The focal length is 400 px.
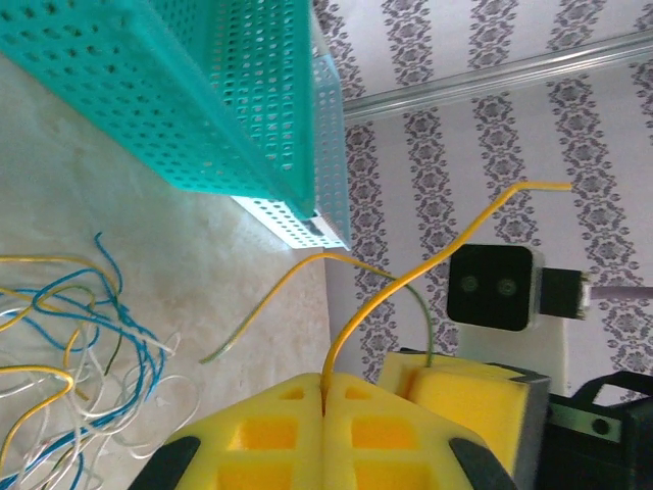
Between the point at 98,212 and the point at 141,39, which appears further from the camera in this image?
the point at 98,212

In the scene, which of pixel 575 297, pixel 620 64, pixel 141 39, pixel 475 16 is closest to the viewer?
pixel 141 39

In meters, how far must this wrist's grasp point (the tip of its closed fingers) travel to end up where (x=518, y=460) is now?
0.072

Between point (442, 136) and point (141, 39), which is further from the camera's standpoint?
point (442, 136)

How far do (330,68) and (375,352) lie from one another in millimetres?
492

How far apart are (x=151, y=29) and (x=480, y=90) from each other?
0.768 meters

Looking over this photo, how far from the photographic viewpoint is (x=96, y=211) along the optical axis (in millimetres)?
241

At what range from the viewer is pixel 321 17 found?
623 millimetres

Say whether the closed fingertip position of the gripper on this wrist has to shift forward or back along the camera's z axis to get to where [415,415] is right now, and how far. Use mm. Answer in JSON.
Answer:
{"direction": "back", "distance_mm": 22}

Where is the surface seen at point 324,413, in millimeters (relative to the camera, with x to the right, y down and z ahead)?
(1, 30, 72)

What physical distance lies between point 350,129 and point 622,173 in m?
0.504

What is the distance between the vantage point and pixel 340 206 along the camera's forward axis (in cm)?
56.9

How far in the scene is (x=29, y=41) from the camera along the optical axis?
0.179 metres

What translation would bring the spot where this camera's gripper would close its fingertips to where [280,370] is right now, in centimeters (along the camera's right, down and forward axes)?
(-4.7, 10.9, 37.8)

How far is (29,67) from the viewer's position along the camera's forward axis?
20.0cm

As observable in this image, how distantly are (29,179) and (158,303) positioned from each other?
11.5 centimetres

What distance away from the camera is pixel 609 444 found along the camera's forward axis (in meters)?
0.157

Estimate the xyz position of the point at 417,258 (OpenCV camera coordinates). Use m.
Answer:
(0.185, 0.020, 0.757)

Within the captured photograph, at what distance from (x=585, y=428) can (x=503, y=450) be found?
74 mm

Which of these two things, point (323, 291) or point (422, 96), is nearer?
point (323, 291)

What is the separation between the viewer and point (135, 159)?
28.0 centimetres

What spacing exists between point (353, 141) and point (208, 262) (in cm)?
57.5

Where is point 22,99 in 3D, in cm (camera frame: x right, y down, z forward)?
(-15.3, -7.7, 20.5)

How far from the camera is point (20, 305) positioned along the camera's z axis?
18.9cm

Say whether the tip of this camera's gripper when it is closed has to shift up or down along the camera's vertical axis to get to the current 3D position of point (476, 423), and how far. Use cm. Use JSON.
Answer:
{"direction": "down", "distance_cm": 1.8}

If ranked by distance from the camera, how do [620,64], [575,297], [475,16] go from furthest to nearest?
1. [620,64]
2. [475,16]
3. [575,297]

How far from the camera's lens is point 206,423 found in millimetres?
69
